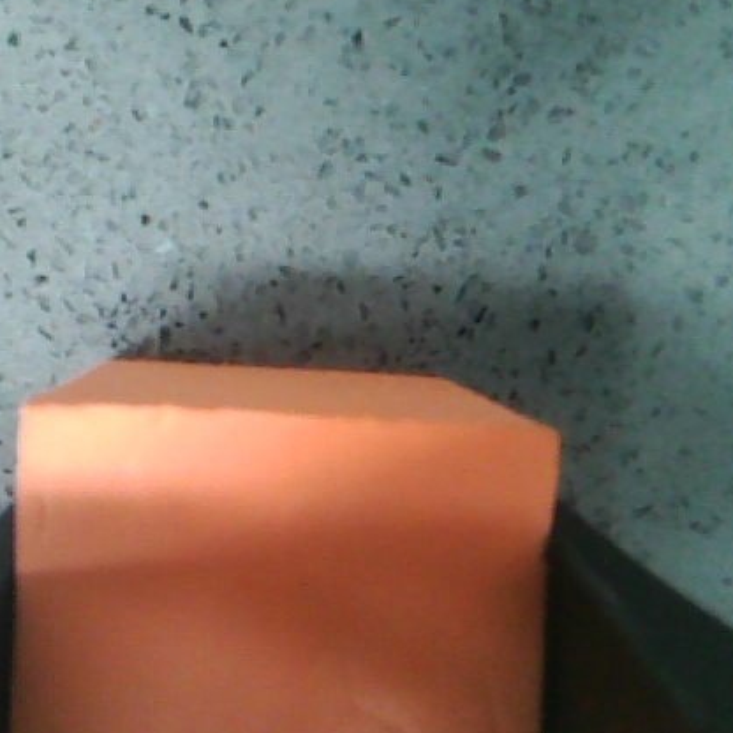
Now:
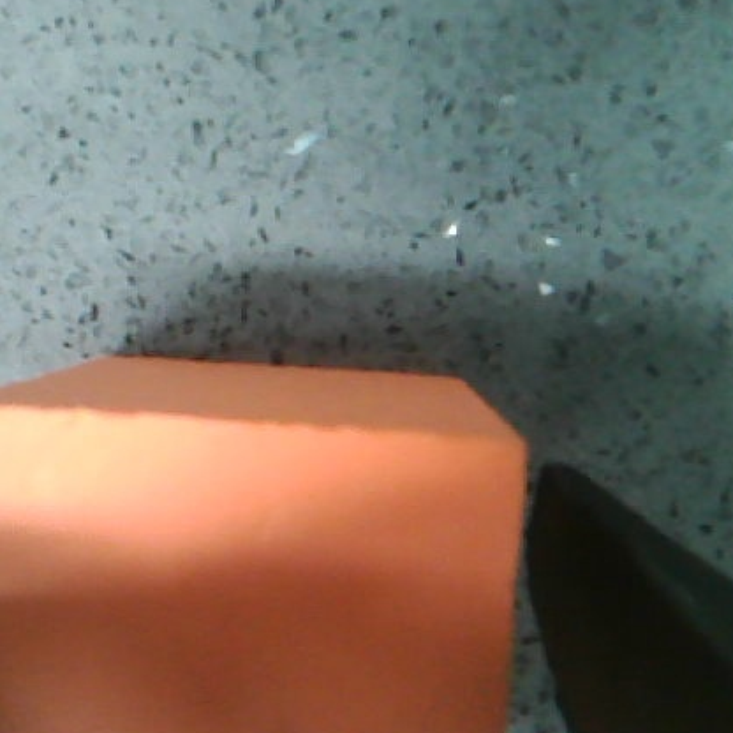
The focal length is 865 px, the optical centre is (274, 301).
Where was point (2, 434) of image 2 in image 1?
moved
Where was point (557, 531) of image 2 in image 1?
on the gripper
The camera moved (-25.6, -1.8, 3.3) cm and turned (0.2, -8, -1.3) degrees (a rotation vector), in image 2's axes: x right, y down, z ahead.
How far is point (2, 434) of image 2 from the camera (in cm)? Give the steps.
Match in image 1: it moved, so can't triangulate
Depth ≈ 8.7 cm
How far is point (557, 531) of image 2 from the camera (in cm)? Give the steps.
Match in image 1: it moves with the camera, so can't triangulate
Depth ≈ 10.5 cm
